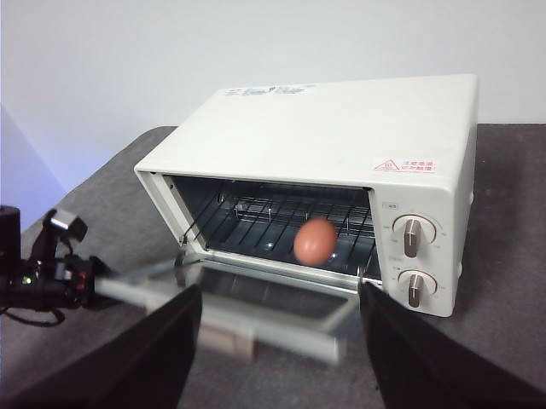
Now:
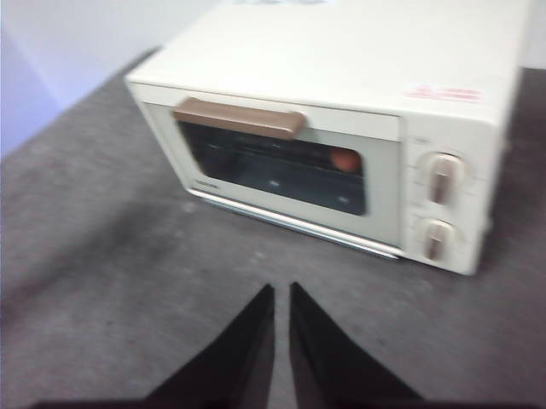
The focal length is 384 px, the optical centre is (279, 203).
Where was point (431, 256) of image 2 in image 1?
[413, 303]
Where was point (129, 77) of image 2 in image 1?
[136, 167]
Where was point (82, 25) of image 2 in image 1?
[81, 111]
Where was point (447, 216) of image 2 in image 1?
[421, 267]
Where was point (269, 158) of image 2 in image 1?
[263, 222]
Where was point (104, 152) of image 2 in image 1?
[108, 229]
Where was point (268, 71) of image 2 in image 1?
[257, 154]
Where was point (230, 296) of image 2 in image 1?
[237, 358]
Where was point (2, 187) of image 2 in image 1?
hidden
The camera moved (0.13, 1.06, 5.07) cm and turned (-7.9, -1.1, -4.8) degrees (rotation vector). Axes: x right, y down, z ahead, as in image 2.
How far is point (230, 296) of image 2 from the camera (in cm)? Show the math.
Same point in image 1: (237, 358)
Lens distortion: small
Without the rotation = (237, 358) rotated by (7.9, 1.1, 4.8) degrees = (236, 296)
Disparity in x = 236 - 230 = 6 px, too small to triangulate
Depth by eye ~ 43.7 cm
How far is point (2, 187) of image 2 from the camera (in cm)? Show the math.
Same point in image 1: hidden, so can't triangulate
Depth by eye ~ 68.1 cm
